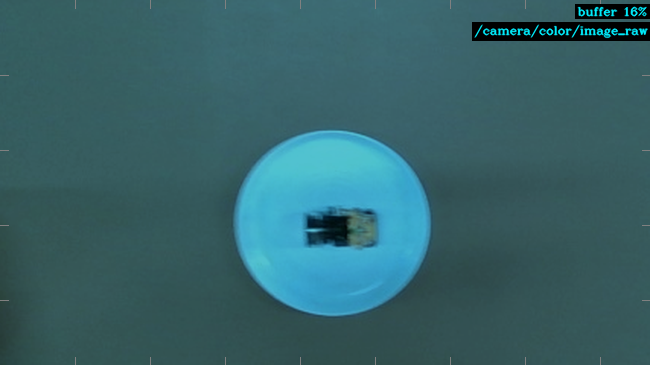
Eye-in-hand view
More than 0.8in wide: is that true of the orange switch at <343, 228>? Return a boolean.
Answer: true
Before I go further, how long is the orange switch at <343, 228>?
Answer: ~3in
